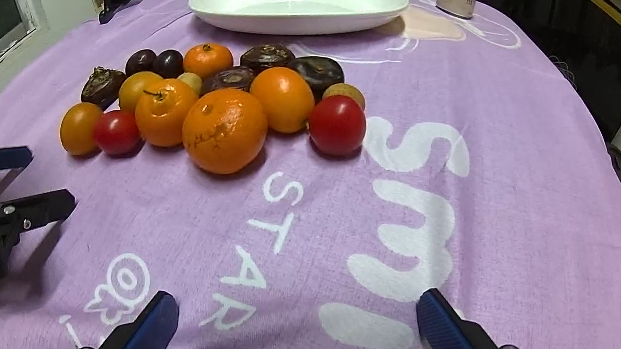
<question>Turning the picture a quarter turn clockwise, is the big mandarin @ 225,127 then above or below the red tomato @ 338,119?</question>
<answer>above</answer>
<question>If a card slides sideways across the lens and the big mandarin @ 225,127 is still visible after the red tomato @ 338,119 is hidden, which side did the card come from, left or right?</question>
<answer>right</answer>
